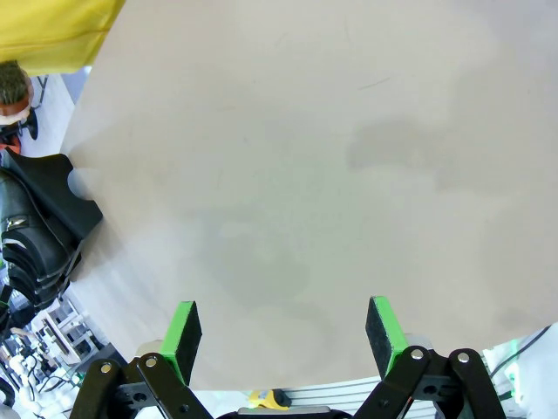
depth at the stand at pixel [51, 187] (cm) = 46.2
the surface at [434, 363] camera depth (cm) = 8.8
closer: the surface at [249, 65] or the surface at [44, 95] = surface at [249, 65]
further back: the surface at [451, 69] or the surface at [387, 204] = surface at [387, 204]
